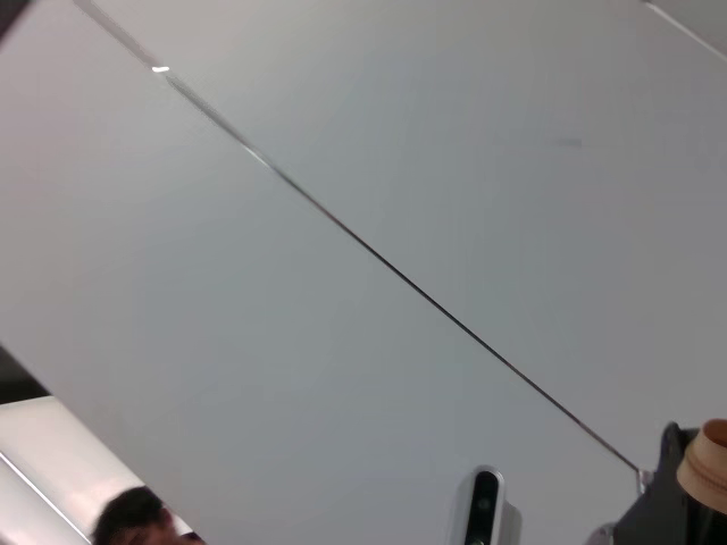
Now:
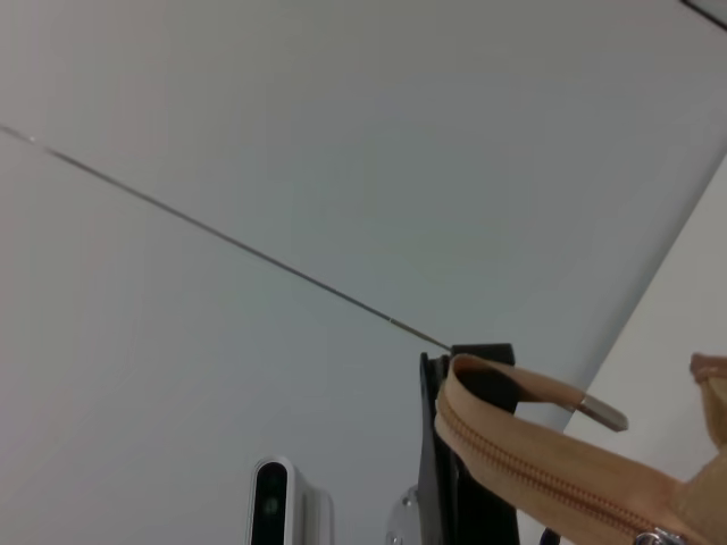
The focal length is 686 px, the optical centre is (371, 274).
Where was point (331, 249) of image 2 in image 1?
[546, 352]
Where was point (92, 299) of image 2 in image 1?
[345, 346]
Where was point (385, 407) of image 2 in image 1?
[566, 510]
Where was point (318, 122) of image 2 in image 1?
[558, 244]
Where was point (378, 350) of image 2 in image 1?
[570, 454]
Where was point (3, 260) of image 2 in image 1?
[291, 301]
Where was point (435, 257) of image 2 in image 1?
[642, 382]
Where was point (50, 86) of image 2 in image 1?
[360, 182]
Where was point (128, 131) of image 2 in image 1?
[407, 224]
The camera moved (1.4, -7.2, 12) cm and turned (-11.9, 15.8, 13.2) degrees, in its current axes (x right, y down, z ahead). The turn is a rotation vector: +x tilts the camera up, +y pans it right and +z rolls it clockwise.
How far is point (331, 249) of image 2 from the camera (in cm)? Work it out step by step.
Match in image 1: (546, 352)
Lens distortion: small
Without the rotation = (546, 352) rotated by (11.9, -15.8, -13.2) degrees = (351, 190)
Parallax in y = 190 - 249 = -59 px
Pixels from centre = 190 - 274 = -84 px
Depth = (focal length * move down - pixels from centre * move ahead) / parallax = (686 * (-7.2) - (-84) * 12) / (-59) = (-4939.2 - (-1008)) / (-59) = -3931.2 / (-59) = 66.6 cm
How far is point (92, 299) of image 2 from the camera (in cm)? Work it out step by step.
Match in image 1: (345, 346)
Lens distortion: small
Without the rotation = (345, 346) rotated by (11.9, -15.8, -13.2) degrees = (151, 230)
Parallax in y = 230 - 299 = -69 px
Pixels from centre = 230 - 274 = -44 px
Depth = (focal length * move down - pixels from centre * move ahead) / parallax = (686 * (-7.2) - (-44) * 12) / (-69) = (-4939.2 - (-528)) / (-69) = -4411.2 / (-69) = 63.9 cm
